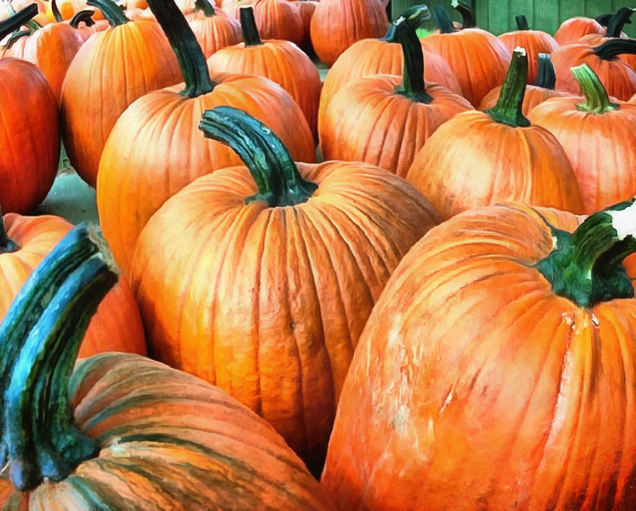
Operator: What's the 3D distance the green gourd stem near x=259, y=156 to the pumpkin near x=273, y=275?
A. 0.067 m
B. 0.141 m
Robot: B
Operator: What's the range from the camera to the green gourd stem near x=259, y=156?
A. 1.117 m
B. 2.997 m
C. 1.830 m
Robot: A
